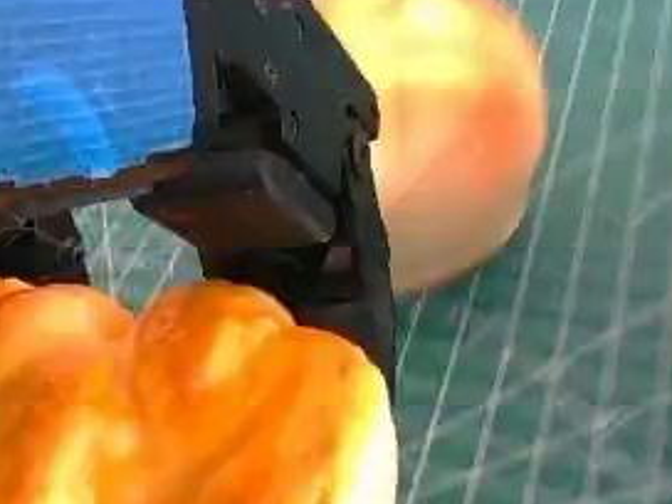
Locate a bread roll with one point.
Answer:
(119, 502)

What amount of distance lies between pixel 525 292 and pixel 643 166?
5.0 cm

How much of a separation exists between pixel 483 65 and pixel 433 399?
0.213 feet

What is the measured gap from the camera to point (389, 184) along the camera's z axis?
0.187m

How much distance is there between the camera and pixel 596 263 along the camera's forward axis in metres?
0.215

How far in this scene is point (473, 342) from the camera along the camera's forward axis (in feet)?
0.655

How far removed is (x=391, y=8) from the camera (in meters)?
0.203

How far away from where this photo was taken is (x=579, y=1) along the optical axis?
291 mm

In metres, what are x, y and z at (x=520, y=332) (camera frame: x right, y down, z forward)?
(0.036, 0.016, 0.201)

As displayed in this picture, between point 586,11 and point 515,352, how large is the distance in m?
0.128

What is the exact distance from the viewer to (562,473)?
0.577 feet

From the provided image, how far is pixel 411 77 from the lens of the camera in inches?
7.54

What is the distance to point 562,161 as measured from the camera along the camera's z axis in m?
0.240

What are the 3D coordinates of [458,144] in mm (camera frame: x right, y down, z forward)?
(22, -20, 190)
